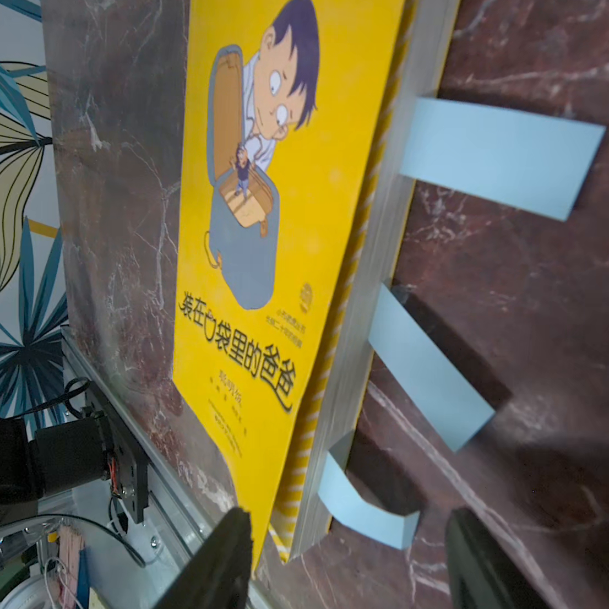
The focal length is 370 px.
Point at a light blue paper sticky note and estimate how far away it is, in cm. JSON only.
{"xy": [507, 156], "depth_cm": 9.4}
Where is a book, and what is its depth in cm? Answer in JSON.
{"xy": [309, 69], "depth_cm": 11.8}
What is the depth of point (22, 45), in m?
0.518
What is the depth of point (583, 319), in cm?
8.8
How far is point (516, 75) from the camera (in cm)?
9.3
